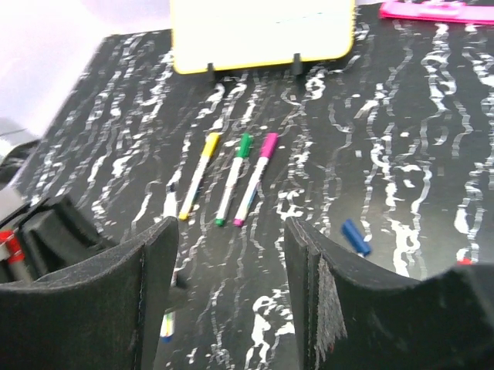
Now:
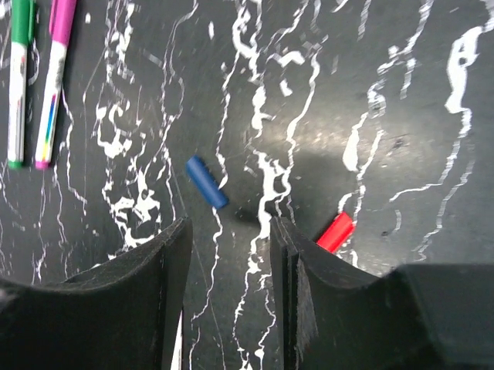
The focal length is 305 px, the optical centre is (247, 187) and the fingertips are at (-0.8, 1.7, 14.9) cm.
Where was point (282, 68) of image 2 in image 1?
[404, 172]
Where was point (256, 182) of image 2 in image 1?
[391, 239]
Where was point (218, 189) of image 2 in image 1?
[364, 240]
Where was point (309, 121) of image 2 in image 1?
[427, 202]
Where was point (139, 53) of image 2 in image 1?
[312, 164]
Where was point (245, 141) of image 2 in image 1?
[381, 213]
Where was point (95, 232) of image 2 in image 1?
[265, 271]
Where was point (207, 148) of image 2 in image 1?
[355, 217]
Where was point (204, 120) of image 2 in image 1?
[354, 200]
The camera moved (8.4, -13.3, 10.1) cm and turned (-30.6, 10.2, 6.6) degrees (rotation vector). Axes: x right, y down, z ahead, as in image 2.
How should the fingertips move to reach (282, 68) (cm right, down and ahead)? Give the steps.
Same point in image 1: (404, 172)
Lens distortion: small
With the camera's turn undone = (404, 172) rotated by (30.6, -10.2, -6.6) degrees = (350, -24)
Disparity in y = -24 - 68 = -92 px
Pixels from centre = -24 - 187 = -211 px
Depth = (focal length * move down - pixels from centre * move ahead) / disparity = (305 * (-13.3) - (-211) * 10.1) / (-92) = (-4056.5 - (-2131.1)) / (-92) = -1925.4 / (-92) = 20.9 cm
Right of the camera = (x - centre x) * depth / focal length = (282 - 247) * 20.9 / 305 = 2.4 cm
Down from the camera = (y - centre y) * depth / focal length = (68 - 187) * 20.9 / 305 = -8.2 cm
From the fingertips = (right, down, depth) - fingertips = (2.4, -8.2, 20.9) - (-0.8, 1.7, 14.9) = (3.2, -9.9, 6.0) cm
Between the fingers? no
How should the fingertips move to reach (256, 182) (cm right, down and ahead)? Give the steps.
Same point in image 1: (391, 239)
Lens distortion: small
With the camera's turn undone = (391, 239) rotated by (30.6, -10.2, -6.6) degrees = (331, 58)
Disparity in y = 58 - 182 = -124 px
Pixels from centre = 58 - 187 = -129 px
Depth = (focal length * move down - pixels from centre * move ahead) / disparity = (305 * (-13.3) - (-129) * 10.1) / (-124) = (-4056.5 - (-1302.9)) / (-124) = -2753.6 / (-124) = 22.2 cm
Right of the camera = (x - centre x) * depth / focal length = (256 - 247) * 22.2 / 305 = 0.7 cm
Down from the camera = (y - centre y) * depth / focal length = (182 - 187) * 22.2 / 305 = -0.4 cm
From the fingertips = (right, down, depth) - fingertips = (0.7, -0.4, 22.2) - (-0.8, 1.7, 14.9) = (1.5, -2.1, 7.3) cm
Between the fingers? no
